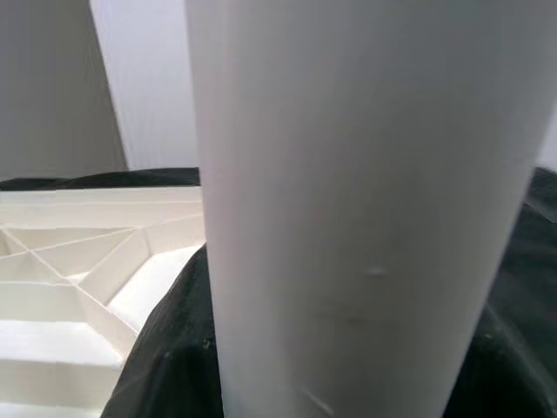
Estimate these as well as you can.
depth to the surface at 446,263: 0.06 m.
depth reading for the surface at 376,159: 0.05 m.
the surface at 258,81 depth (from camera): 0.05 m.
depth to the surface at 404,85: 0.04 m.
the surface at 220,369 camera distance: 0.06 m.
